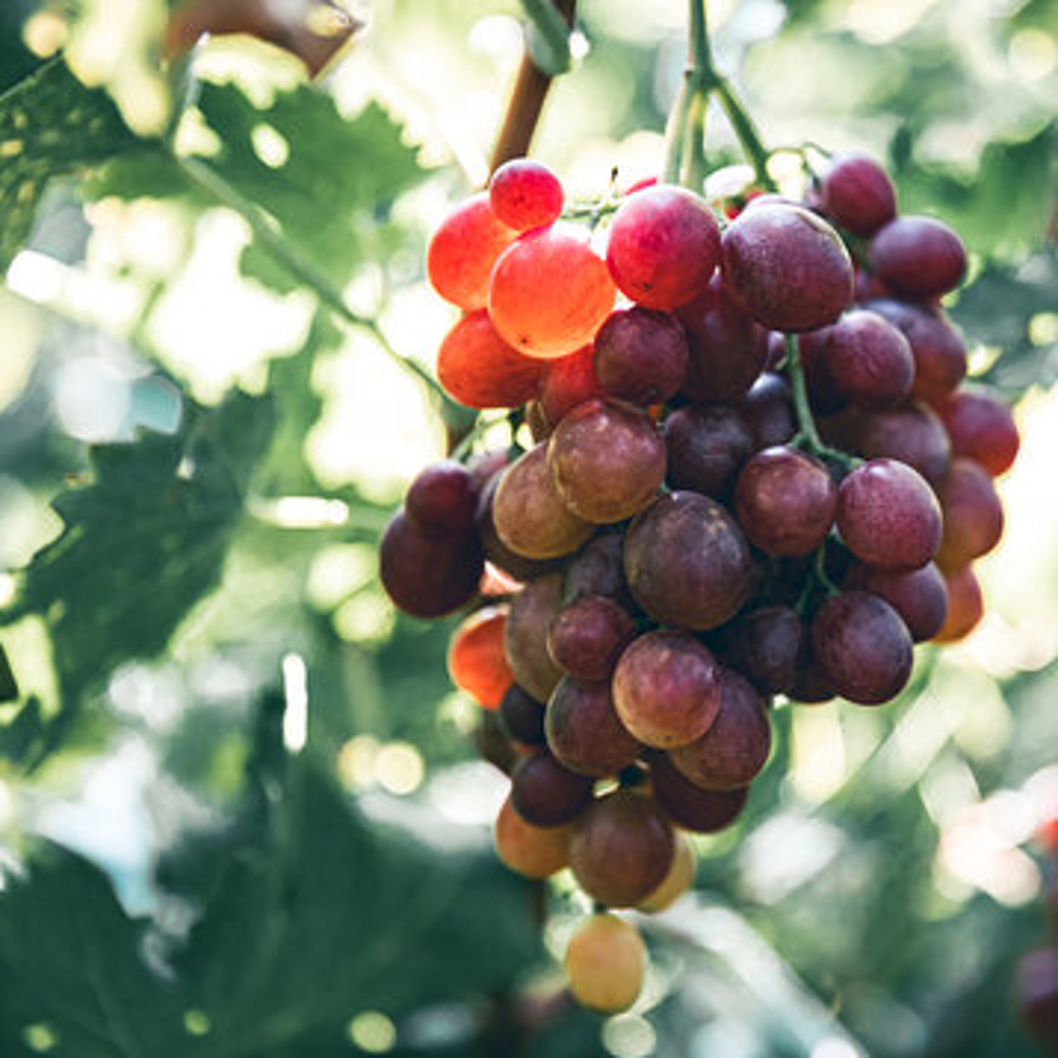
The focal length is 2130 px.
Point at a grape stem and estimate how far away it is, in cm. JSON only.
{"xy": [805, 409], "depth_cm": 35.4}
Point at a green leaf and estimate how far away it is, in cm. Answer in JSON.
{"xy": [143, 542], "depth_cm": 41.8}
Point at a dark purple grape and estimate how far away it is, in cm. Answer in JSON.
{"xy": [687, 562], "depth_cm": 33.2}
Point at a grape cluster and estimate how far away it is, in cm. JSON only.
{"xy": [690, 500], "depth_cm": 33.9}
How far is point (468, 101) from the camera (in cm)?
52.1
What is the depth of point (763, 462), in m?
0.344
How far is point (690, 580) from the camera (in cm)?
33.2
